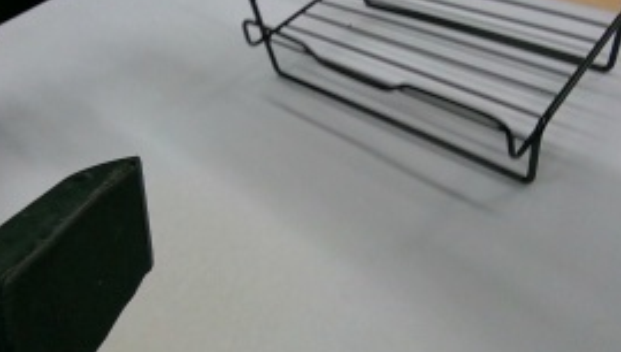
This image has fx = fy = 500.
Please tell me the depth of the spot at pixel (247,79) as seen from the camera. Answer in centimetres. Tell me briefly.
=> Relative to the camera, the spot at pixel (247,79) sits at a depth of 37.6 cm.
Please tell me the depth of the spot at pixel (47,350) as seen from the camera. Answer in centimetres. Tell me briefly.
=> Relative to the camera, the spot at pixel (47,350) sits at a depth of 6.7 cm.
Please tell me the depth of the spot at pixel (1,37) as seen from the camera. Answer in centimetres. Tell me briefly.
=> Relative to the camera, the spot at pixel (1,37) sits at a depth of 51.6 cm.
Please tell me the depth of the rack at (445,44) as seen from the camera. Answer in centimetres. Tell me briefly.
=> Relative to the camera, the rack at (445,44) sits at a depth of 35.0 cm.
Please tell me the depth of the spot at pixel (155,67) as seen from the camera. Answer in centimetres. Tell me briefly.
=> Relative to the camera, the spot at pixel (155,67) sits at a depth of 41.4 cm.
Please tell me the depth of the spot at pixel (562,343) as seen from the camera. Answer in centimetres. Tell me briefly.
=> Relative to the camera, the spot at pixel (562,343) sits at a depth of 20.3 cm.
